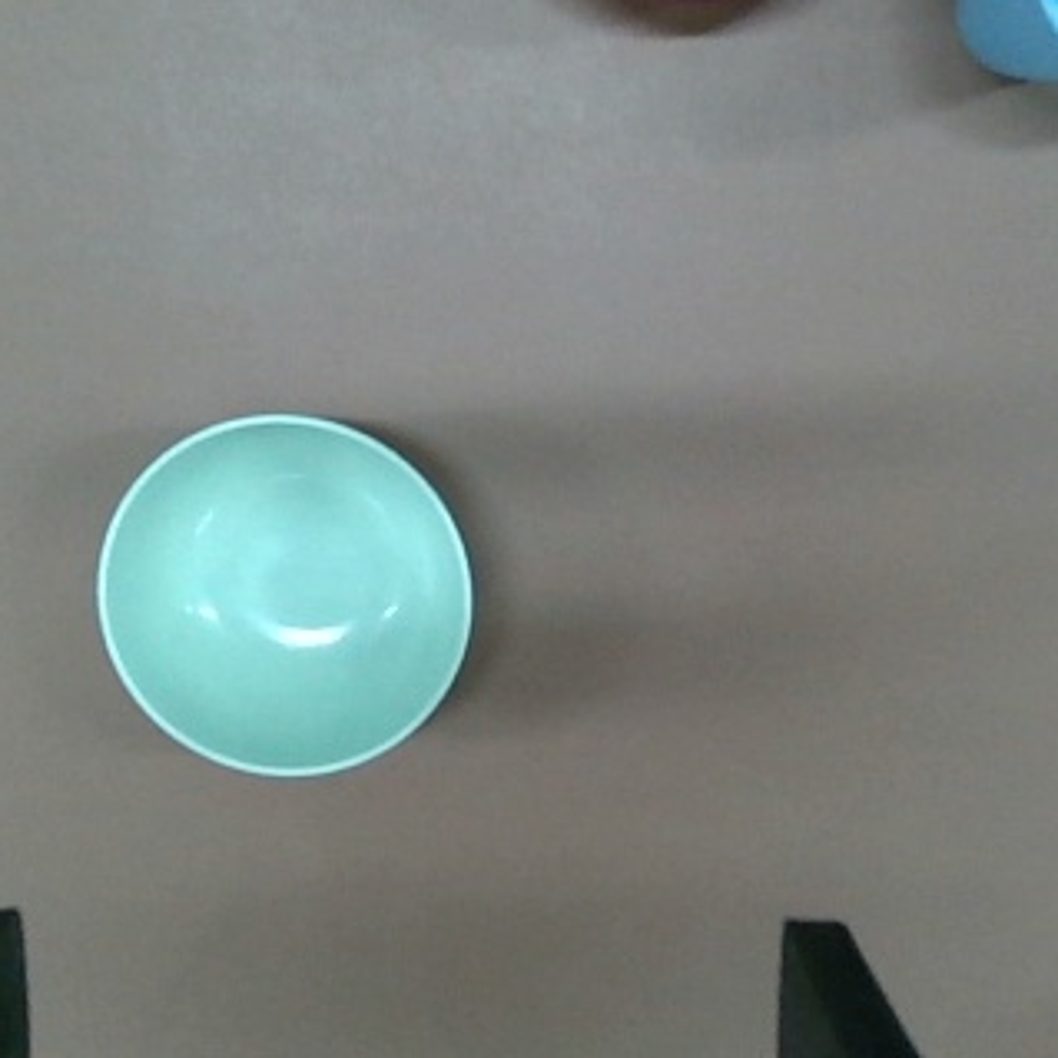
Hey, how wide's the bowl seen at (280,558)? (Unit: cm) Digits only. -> 13.8
